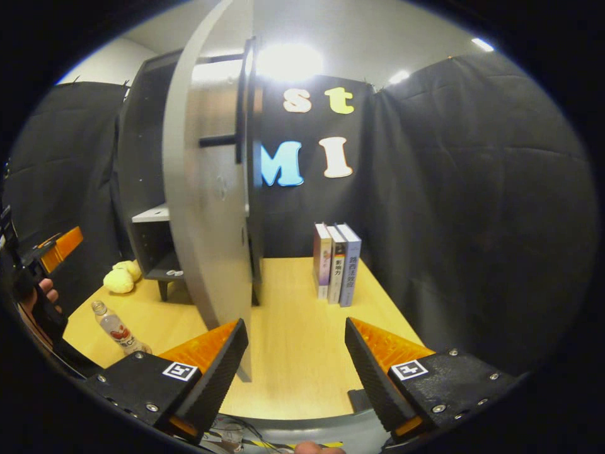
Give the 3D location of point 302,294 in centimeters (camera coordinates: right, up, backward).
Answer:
(0.2, -25.4, -63.0)

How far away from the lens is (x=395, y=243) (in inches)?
36.74

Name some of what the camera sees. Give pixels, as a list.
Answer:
- bottle (115,327)

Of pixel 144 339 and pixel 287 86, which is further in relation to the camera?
pixel 287 86

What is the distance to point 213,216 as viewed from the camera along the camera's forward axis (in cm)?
17.5

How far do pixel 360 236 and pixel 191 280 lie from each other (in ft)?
3.508

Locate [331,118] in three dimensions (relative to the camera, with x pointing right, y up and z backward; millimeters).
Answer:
(186, 760, -1062)

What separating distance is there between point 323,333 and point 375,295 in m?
0.261

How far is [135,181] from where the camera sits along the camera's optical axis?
0.391m

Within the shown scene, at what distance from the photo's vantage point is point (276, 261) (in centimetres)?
84.2

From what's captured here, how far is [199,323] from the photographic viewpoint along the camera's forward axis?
1.493 feet

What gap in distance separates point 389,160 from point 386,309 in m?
0.843

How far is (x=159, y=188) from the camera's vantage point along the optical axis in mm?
513

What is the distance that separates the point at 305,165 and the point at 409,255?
744 millimetres

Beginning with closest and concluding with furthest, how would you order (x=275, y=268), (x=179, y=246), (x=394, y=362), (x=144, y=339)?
(x=394, y=362) → (x=179, y=246) → (x=144, y=339) → (x=275, y=268)

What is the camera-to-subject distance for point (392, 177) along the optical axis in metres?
0.949

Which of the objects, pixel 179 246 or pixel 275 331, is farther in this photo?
pixel 275 331

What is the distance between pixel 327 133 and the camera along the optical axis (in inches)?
41.67
